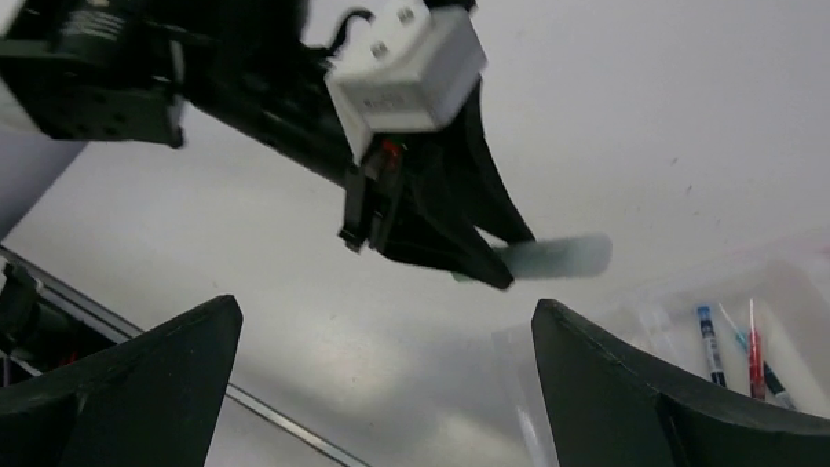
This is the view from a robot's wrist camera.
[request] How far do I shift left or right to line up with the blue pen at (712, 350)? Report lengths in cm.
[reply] Right: 25.8 centimeters
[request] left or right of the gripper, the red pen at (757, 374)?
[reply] Right
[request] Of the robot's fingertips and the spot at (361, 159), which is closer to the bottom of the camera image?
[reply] The robot's fingertips
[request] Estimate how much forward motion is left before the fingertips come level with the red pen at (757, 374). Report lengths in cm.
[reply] 10.9 centimeters
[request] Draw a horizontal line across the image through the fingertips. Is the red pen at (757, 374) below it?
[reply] Yes
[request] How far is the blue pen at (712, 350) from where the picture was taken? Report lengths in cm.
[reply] 44.1 centimeters
